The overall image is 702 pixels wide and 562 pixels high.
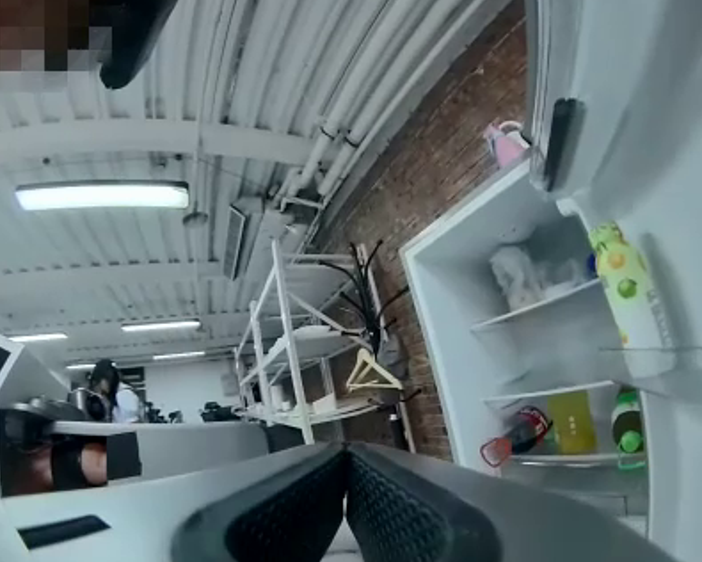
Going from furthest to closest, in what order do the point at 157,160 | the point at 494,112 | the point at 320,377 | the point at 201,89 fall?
the point at 320,377, the point at 157,160, the point at 201,89, the point at 494,112

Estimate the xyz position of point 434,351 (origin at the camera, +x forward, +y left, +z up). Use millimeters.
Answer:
(664, -216, -179)

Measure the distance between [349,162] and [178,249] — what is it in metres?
2.467

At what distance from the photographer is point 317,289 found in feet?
6.618

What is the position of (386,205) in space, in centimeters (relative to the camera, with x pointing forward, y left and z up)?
(173.5, -23.0, 49.4)

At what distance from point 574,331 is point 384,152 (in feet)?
5.098

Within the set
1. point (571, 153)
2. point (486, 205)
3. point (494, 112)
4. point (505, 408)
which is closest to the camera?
point (571, 153)

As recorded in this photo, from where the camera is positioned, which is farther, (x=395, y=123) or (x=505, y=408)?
(x=395, y=123)

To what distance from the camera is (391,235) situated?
1681 millimetres

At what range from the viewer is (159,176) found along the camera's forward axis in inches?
79.69

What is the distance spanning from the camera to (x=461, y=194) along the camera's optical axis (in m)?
1.242

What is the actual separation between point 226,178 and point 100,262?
2191 millimetres

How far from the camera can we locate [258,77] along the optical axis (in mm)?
1527

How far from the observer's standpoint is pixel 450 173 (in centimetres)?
129.1

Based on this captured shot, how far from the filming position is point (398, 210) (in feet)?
5.345

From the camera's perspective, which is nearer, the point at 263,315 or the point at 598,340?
the point at 598,340

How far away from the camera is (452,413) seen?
0.599 meters

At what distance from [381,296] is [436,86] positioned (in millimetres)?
1312

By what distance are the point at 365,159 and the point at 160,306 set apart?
13.525 feet

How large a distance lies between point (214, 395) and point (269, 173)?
11.058 ft

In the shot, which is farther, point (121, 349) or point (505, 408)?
point (121, 349)

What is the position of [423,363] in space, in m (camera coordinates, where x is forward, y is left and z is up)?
(1.421, -0.405, -0.454)

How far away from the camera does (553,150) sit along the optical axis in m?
0.228
